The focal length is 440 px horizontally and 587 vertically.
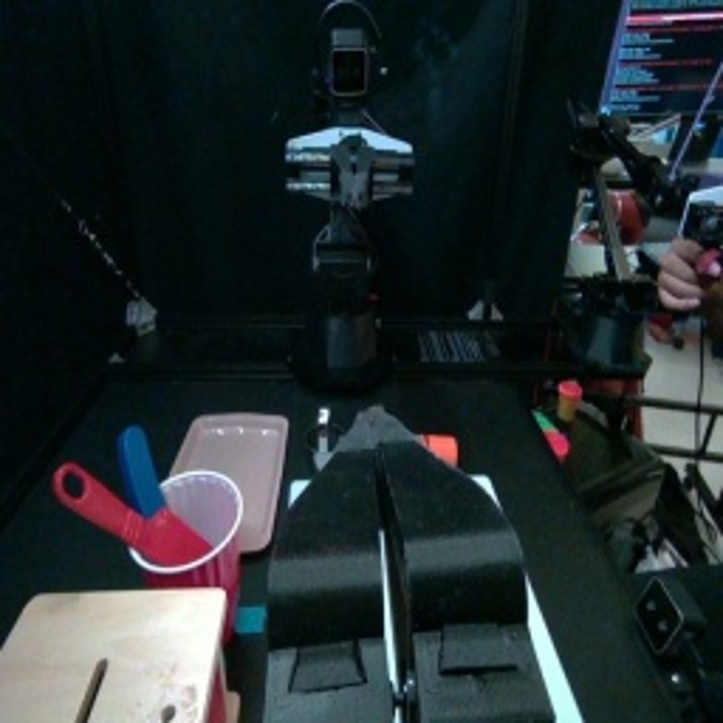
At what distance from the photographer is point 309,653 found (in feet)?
0.230

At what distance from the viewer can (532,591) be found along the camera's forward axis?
0.071 m

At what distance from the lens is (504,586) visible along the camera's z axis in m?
0.071

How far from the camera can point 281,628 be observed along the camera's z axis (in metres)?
0.070

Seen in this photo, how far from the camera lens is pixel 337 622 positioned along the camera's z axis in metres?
0.070

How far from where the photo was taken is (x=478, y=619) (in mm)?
71

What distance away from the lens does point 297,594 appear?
0.070 meters
